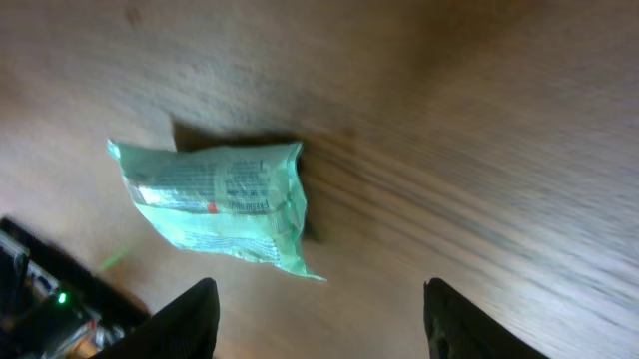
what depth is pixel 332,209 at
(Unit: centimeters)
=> around 17.0 centimeters
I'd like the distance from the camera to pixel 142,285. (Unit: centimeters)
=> around 37.2 centimeters
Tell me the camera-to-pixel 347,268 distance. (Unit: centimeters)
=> around 18.7 centimeters
